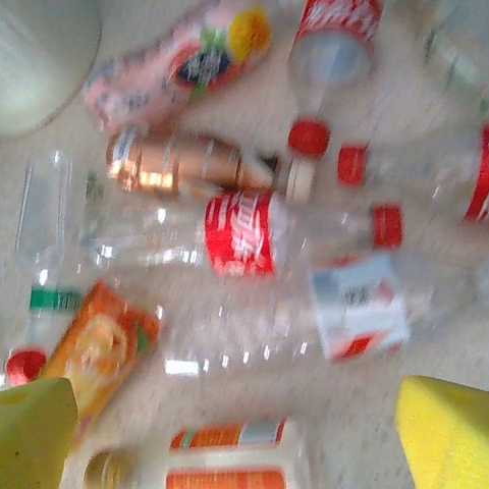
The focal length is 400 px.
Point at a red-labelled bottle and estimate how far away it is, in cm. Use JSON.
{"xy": [486, 173], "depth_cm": 23.0}
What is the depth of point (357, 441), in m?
0.27
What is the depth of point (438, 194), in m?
0.26
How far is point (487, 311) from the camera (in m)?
0.26
